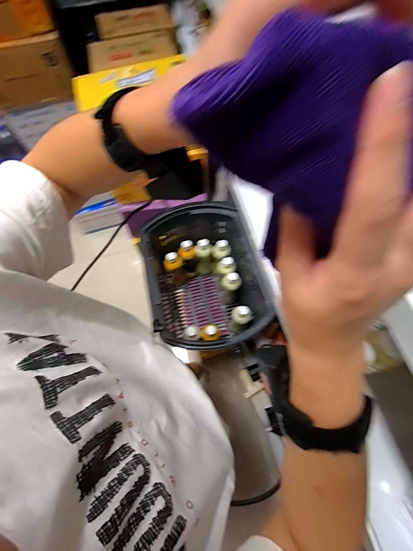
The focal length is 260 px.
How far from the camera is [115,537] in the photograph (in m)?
0.19

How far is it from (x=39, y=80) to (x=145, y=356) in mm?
1303

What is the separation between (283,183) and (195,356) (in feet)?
4.71

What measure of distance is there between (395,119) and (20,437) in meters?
0.26

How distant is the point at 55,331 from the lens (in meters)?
0.28

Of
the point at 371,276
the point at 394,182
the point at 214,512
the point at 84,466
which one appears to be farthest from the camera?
the point at 214,512

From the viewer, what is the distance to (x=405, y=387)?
0.58 meters

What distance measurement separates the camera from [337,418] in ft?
0.64

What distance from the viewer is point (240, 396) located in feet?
5.16

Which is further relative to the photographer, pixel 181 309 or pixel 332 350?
pixel 181 309

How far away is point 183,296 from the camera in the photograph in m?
1.17

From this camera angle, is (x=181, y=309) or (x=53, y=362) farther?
(x=181, y=309)

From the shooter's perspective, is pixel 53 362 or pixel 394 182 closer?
pixel 394 182

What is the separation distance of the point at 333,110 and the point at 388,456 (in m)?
0.67

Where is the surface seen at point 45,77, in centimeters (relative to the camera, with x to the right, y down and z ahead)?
(-66.3, -81.3, 108.3)

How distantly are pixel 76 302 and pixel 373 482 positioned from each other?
62.8cm

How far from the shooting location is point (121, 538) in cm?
19.0

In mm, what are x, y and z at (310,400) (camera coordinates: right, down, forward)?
(78, 93, 196)

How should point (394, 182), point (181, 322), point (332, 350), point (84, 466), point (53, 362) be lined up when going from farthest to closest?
point (181, 322), point (53, 362), point (84, 466), point (332, 350), point (394, 182)

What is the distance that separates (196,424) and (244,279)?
619 millimetres

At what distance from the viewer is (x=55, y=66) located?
1.05 meters

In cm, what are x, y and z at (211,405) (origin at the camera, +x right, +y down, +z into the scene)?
(0.9, 21.2, 42.7)

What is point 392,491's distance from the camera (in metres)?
0.48
